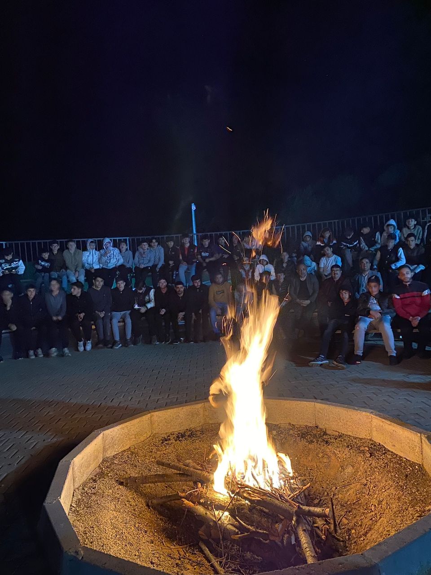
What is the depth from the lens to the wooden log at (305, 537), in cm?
318.6
